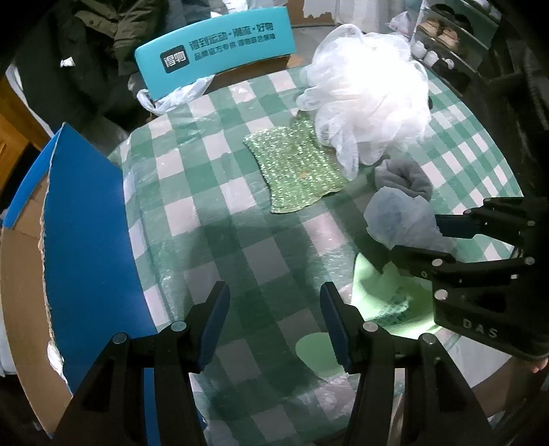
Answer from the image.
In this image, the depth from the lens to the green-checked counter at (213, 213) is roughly 19.0 cm.
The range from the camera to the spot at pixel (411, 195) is 15.6 cm.
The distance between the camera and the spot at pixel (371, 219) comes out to 15.2 cm.
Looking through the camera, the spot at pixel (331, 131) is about 16.6 cm away.
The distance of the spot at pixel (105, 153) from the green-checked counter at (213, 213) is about 64.3 cm.
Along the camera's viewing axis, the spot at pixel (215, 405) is 12.8 cm out.
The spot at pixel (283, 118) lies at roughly 22.8 cm from the camera.
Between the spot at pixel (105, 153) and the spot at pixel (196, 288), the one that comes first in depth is the spot at pixel (196, 288).
